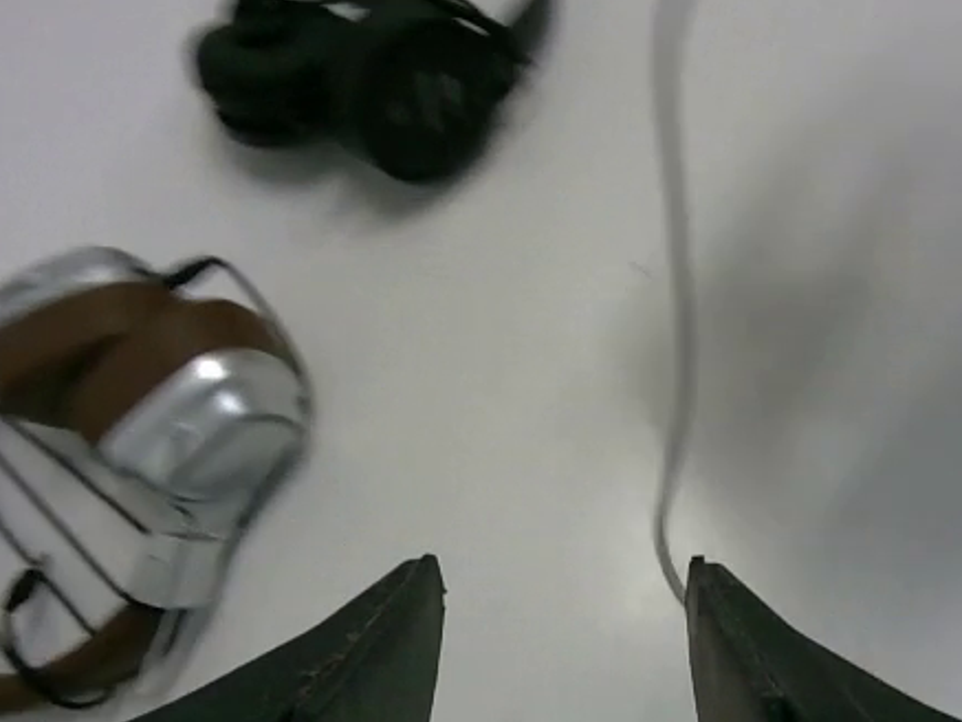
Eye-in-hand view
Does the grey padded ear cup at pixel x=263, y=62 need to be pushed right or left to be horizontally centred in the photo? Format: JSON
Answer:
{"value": "right"}
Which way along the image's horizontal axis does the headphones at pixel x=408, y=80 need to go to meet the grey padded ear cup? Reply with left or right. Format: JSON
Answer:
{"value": "left"}
